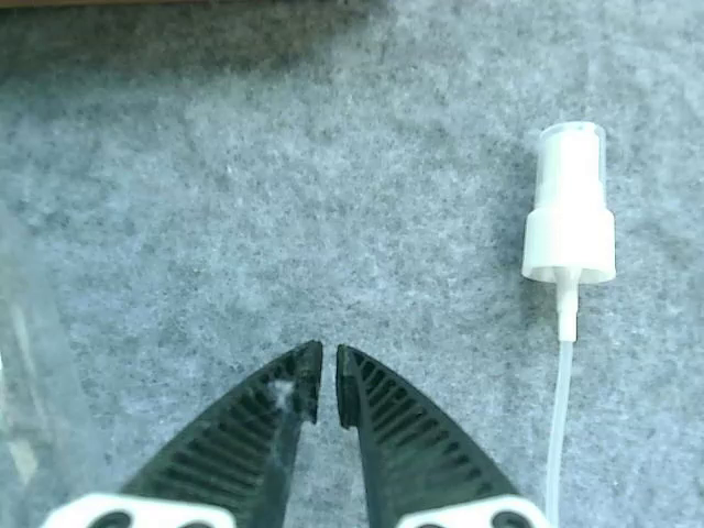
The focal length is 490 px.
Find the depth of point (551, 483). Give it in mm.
134 millimetres.
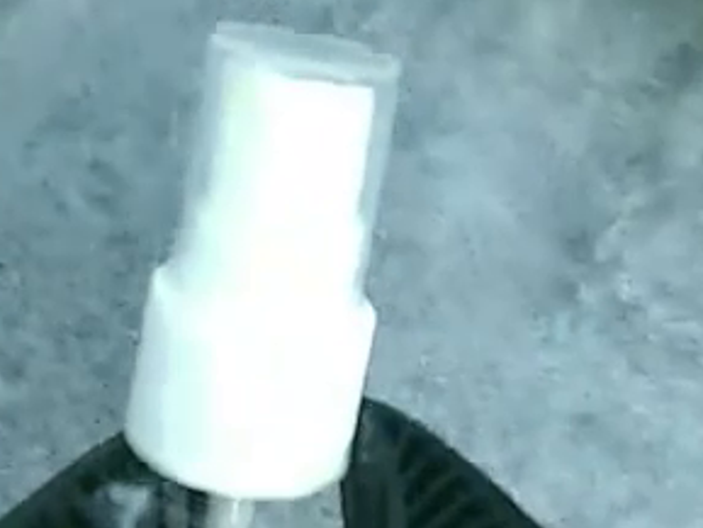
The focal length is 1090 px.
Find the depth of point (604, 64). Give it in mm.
131 millimetres.
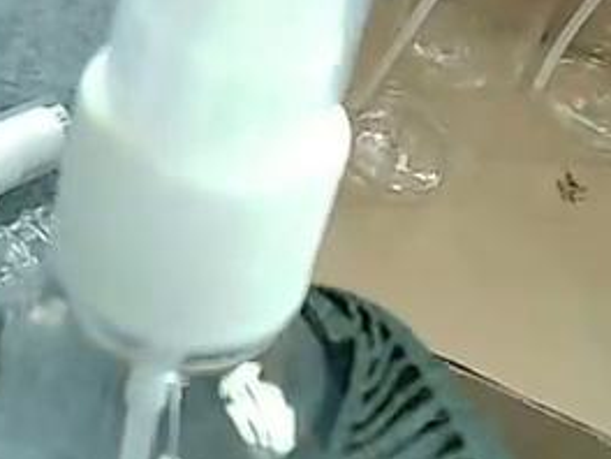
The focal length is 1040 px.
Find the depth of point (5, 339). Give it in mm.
106 millimetres.
